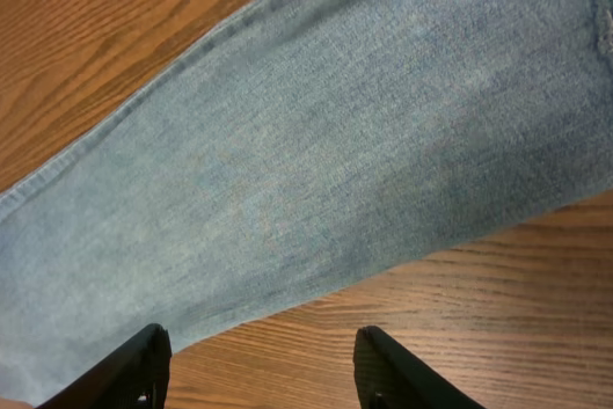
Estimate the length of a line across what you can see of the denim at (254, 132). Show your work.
True span ≈ 17.0 cm
Opposite edges: (215, 28), (316, 297)
Span in the image = √((316 - 215)² + (297 - 28)²) = 287 px
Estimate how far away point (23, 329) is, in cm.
47.4
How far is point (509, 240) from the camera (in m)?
0.168
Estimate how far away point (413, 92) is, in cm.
17.2
